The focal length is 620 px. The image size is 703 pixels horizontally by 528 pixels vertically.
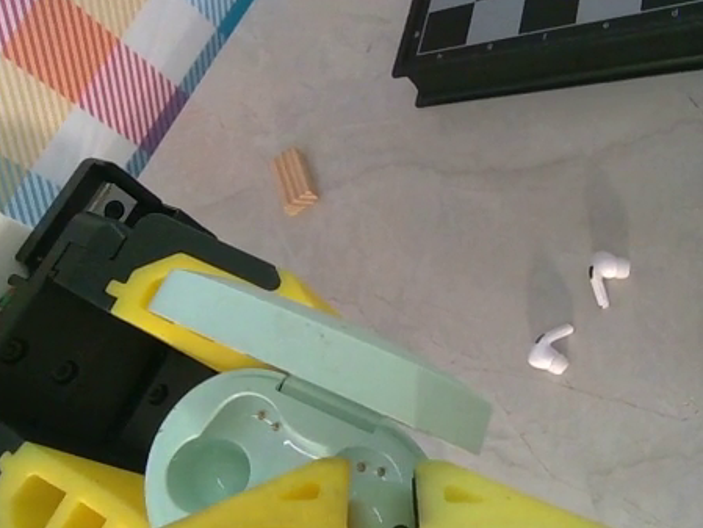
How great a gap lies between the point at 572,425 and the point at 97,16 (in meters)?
0.63

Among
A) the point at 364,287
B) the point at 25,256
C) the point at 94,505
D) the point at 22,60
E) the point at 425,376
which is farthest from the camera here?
the point at 22,60

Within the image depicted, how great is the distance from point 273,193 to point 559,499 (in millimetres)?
350

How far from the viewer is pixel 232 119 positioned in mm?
639

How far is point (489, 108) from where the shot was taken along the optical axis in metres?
0.46

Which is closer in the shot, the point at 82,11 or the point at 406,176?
the point at 406,176

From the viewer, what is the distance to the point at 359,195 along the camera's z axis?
498 millimetres

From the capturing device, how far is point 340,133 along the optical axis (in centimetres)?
54.0

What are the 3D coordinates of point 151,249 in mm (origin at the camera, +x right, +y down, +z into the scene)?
(-46, -3, 142)

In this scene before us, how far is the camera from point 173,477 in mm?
117

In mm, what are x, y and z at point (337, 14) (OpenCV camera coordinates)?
(-14, -249, 614)

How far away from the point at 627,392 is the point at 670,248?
0.09m

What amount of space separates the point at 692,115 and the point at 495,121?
0.13 metres

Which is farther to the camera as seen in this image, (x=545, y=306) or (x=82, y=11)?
(x=82, y=11)

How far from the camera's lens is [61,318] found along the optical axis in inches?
6.01

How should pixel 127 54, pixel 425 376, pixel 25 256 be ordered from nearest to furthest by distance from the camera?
1. pixel 425 376
2. pixel 25 256
3. pixel 127 54

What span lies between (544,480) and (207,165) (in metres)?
0.45

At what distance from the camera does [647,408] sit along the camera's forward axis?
1.052 ft

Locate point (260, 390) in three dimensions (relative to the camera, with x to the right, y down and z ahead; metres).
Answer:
(-0.017, 0.024, 0.118)

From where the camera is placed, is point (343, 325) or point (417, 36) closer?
point (343, 325)

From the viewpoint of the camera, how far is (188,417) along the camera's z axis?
0.12m

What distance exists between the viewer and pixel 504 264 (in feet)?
1.32

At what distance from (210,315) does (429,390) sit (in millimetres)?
33
